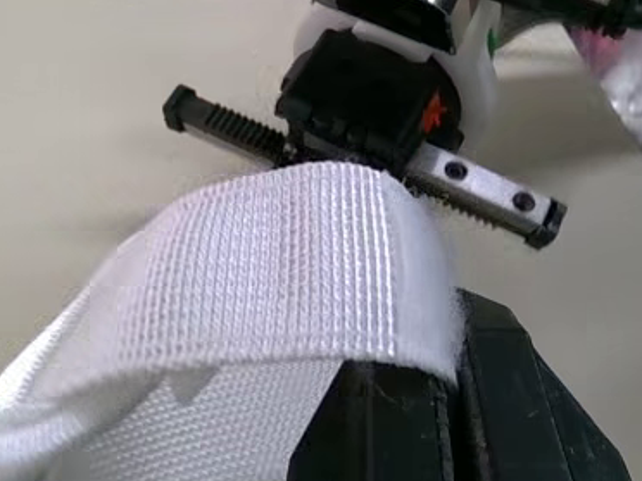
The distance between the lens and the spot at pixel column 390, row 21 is 163 mm.
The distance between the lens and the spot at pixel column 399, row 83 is 179 mm.
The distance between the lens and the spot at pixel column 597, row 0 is 137 mm.
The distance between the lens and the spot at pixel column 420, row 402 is 66 mm.
